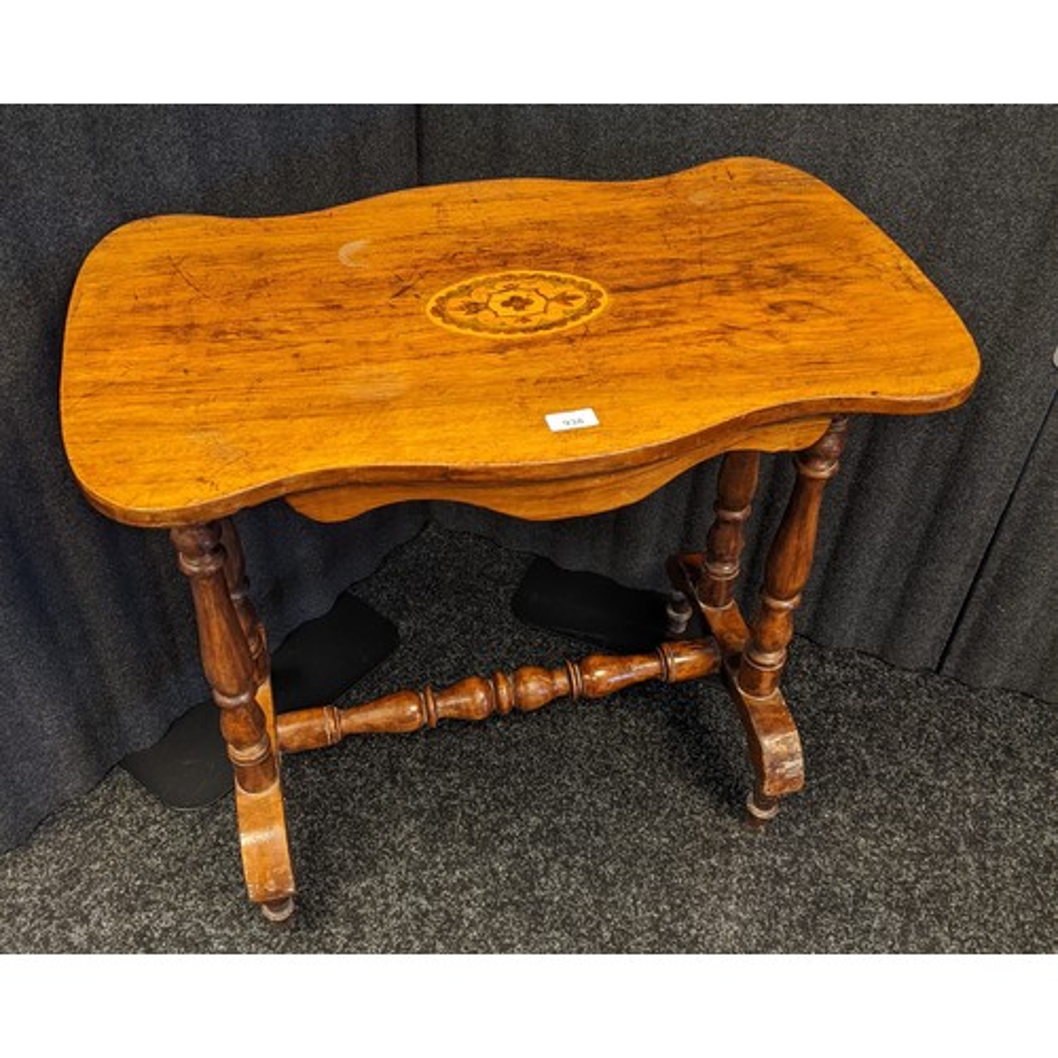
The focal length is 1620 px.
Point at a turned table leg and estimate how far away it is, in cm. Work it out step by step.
Pixel: (777, 631)
Edges: (756, 822), (832, 420)
Size in pixels = sqrt((832 - 756)**2 + (822 - 420)**2) = 409 px
Real size ~ 47.0 cm
Distance from the camera = focal length * real size / size in pixels = 1620 * 47.0 / 409 = 186.2 cm
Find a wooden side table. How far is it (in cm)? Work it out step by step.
Pixel: (494, 407)
Edges: (75, 464), (970, 350)
Size in pixels = sqrt((970 - 75)**2 + (464 - 350)**2) = 902 px
Real size ~ 87.8 cm
Distance from the camera = focal length * real size / size in pixels = 1620 * 87.8 / 902 = 157.7 cm
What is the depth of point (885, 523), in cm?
206.3
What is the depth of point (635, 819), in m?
1.97
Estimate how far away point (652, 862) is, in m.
1.92
